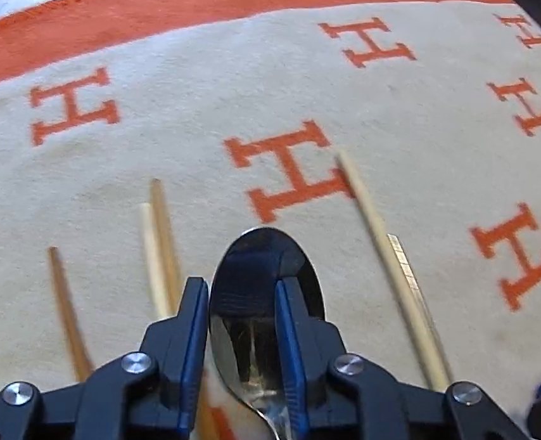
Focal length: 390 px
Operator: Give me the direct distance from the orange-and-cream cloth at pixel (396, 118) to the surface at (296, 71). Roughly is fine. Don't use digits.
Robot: fifty-nine millimetres
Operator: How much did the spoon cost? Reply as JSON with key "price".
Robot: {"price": "can't tell from the photo"}
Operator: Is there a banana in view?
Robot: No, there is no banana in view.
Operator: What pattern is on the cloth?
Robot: Orange H-like or I-like shapes
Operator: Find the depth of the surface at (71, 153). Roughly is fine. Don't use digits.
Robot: one hundred sixty-four millimetres
